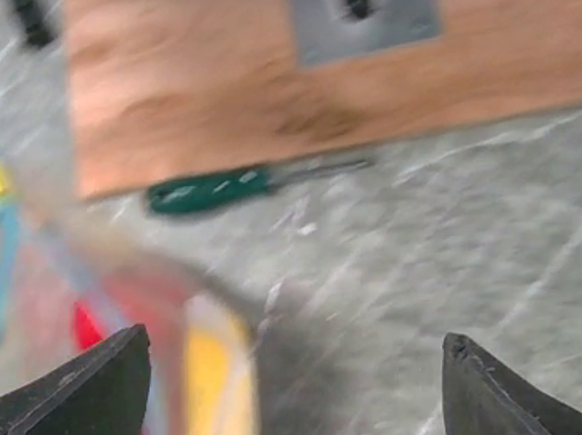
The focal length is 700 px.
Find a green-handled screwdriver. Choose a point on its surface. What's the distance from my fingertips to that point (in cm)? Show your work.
Where the fingertips would meet: pixel (291, 348), depth ≈ 14.9 cm
Green-handled screwdriver: pixel (193, 195), depth ≈ 46.9 cm
Ahead = object depth - fingertip depth = 46.9 - 14.9 = 32.0 cm
Right of the fingertips ≈ -7.8 cm
Down from the fingertips ≈ -6.2 cm
Distance = √(ahead² + right² + down²) = √(32.0² + (-7.8)² + (-6.2)²) = 33.5 cm
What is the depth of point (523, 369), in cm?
43.0
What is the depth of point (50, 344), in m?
0.50
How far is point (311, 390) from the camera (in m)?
0.45
